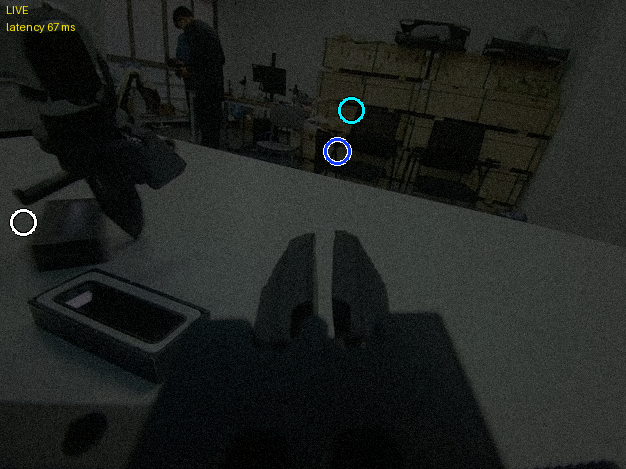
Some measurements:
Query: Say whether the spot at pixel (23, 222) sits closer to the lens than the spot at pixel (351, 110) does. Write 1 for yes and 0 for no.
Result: 1
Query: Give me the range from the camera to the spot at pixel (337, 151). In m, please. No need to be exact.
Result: 3.0 meters
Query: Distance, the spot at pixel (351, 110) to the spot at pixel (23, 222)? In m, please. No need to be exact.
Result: 3.2 meters
